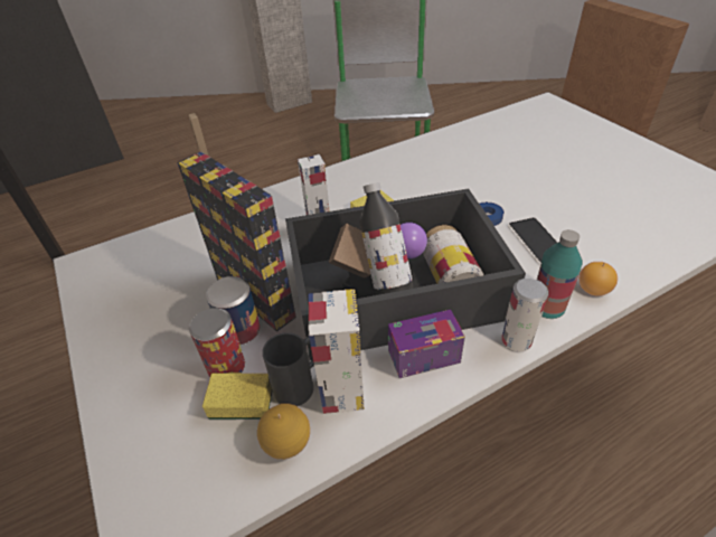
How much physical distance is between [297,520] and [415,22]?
2.079 m

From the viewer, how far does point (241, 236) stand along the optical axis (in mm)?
793

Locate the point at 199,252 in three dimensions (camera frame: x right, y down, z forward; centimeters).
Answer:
(-35.0, -3.6, 109.2)

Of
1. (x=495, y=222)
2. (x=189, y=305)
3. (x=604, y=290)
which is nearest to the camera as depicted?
(x=604, y=290)

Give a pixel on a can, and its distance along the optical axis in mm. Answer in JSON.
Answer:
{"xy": [524, 314], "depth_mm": 790}

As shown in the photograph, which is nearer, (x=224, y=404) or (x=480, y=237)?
(x=224, y=404)

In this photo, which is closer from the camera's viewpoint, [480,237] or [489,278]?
[489,278]

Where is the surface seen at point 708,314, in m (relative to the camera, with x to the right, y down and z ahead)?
(1.317, 0.174, 1.855)

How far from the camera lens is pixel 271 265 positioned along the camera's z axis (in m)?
0.818

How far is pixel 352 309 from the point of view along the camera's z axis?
0.680 meters

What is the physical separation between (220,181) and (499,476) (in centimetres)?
119.0

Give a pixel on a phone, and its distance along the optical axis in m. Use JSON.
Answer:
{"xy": [533, 236], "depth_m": 1.065}

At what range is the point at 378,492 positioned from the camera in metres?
1.434

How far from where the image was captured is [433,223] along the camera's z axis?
1.041m

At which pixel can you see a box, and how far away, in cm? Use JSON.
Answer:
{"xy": [241, 234], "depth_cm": 78.8}

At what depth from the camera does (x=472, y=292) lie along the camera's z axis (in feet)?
2.732

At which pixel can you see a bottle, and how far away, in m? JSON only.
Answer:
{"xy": [384, 243], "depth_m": 0.826}

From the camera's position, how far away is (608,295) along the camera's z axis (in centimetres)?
94.3

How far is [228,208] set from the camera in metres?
0.769

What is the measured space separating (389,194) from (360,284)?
14.65 inches

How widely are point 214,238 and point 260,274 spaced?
0.137m
